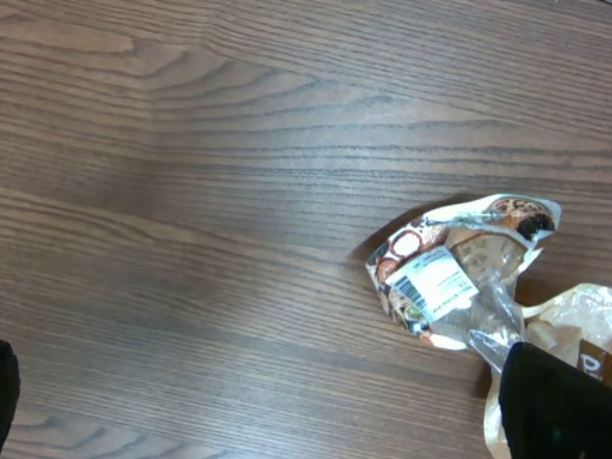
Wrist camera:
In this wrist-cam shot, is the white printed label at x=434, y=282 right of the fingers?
Yep
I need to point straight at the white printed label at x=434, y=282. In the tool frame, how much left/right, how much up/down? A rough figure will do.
124 mm right; 110 mm down
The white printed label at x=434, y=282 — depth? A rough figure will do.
311 mm
